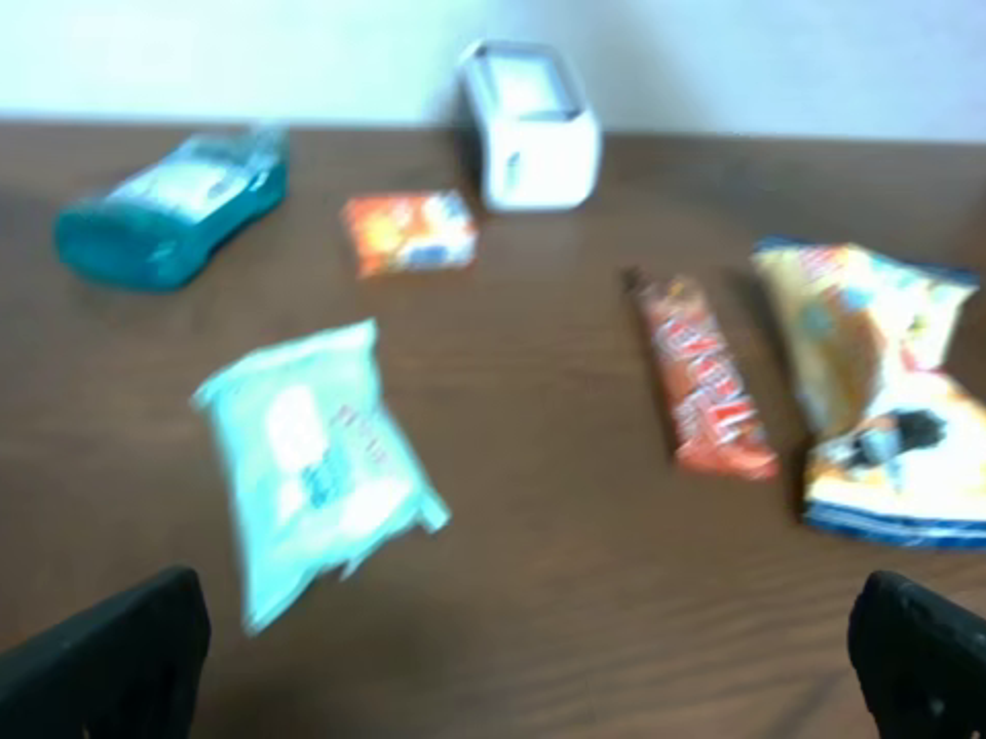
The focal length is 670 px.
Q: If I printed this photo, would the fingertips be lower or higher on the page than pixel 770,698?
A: Higher
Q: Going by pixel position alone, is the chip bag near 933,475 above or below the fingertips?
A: Above
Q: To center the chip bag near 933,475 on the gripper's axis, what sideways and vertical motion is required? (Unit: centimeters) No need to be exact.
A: Right by 20 cm; down by 11 cm
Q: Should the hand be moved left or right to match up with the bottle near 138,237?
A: Left
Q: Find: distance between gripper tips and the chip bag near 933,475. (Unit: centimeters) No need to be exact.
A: 30 cm
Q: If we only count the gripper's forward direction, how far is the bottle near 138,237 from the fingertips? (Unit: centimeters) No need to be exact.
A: 28 cm
